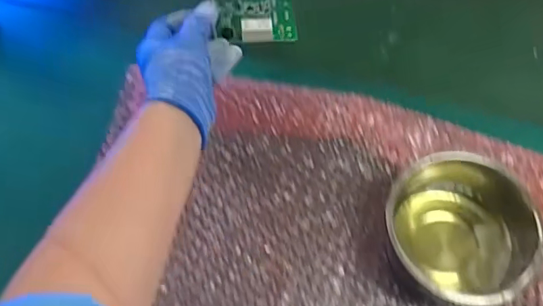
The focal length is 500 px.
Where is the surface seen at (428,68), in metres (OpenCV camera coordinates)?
(0.172, -0.093, 0.545)

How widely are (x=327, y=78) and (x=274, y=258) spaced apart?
22.2 centimetres

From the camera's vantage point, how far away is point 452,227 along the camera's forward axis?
0.446 m

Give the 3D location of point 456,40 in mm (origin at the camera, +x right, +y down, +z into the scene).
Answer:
(199, -121, 533)

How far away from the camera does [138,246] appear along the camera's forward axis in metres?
0.309

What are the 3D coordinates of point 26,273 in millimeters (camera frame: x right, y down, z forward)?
(-130, 63, 269)

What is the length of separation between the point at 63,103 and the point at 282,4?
13.67 inches

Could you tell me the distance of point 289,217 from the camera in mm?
475

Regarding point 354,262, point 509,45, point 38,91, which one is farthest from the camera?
point 38,91

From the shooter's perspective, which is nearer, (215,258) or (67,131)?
(215,258)

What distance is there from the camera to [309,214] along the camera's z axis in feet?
1.557

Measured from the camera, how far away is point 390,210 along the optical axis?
1.328ft

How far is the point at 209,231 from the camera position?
0.470 m

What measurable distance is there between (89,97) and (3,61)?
112 mm

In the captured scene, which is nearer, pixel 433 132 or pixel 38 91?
pixel 433 132

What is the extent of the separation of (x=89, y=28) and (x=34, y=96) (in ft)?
0.378

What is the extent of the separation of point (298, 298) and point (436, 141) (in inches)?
7.89

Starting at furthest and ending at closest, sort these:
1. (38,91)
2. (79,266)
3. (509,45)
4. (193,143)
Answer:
(38,91)
(509,45)
(193,143)
(79,266)

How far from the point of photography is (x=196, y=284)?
1.477 feet

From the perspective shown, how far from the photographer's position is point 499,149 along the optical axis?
469mm

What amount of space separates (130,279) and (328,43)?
375 millimetres

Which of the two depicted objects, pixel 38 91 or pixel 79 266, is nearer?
pixel 79 266

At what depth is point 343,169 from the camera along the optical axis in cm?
49.6
